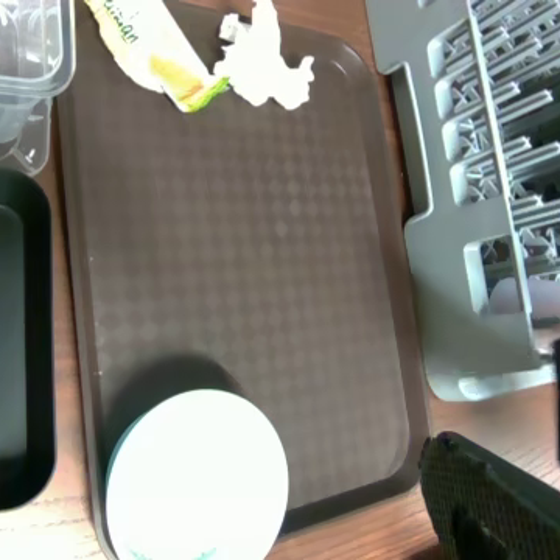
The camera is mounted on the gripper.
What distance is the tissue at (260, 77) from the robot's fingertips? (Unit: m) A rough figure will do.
The fingertips are 0.37 meters from the tissue at (260, 77).

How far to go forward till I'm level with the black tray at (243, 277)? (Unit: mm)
Roughly 280 millimeters.

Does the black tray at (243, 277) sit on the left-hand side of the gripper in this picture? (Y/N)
N

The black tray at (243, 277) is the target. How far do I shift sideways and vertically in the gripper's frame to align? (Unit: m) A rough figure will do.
In the tool frame, pointing the fingers straight at the black tray at (243, 277) calls for a shift of 0.03 meters right and 0.10 meters down.

